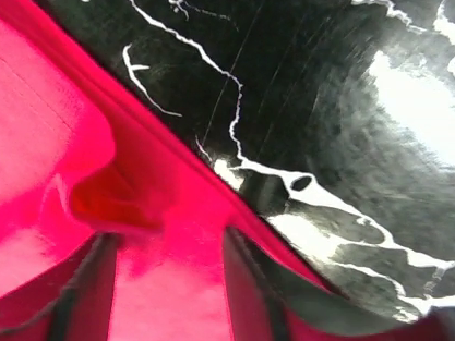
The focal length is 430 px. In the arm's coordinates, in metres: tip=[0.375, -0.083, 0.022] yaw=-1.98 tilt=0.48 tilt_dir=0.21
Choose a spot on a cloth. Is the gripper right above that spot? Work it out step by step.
Cloth: at (0, 149)
Where the gripper would land: (174, 224)
Error right in the picture ≈ -0.068 m
Error up in the picture ≈ 0.024 m
Picture right, in the arm's axes = (cos(yaw), sin(yaw)) = (cos(-1.98), sin(-1.98)) = (-0.398, -0.917)
Picture up, in the arm's axes = (-sin(yaw), cos(yaw)) = (0.917, -0.398)
Move = error right × picture right + error up × picture up = -0.068 × (-0.398, -0.917) + 0.024 × (0.917, -0.398) = (0.049, 0.053) m
New position = tip + move = (0.375, -0.083) + (0.049, 0.053) = (0.424, -0.030) m
Distance to move = √(0.049² + 0.053²) = 0.072 m
Lined up (within 0.02 m)? 0.072 ≥ 0.02, so no
